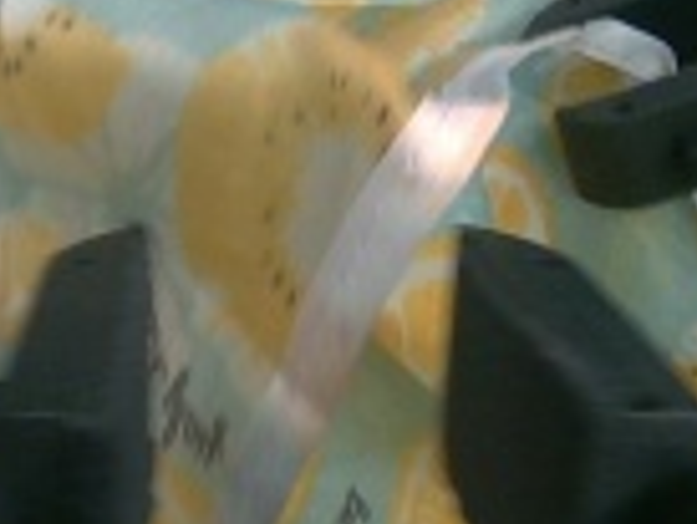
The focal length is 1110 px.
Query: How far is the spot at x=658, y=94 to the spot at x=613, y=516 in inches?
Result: about 5.2 inches
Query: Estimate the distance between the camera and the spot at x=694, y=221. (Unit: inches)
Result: about 8.7 inches
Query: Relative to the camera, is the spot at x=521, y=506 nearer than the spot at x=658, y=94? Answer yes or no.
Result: yes
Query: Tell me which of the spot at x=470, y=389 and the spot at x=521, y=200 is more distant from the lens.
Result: the spot at x=521, y=200
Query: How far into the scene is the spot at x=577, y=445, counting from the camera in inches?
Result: about 3.0 inches
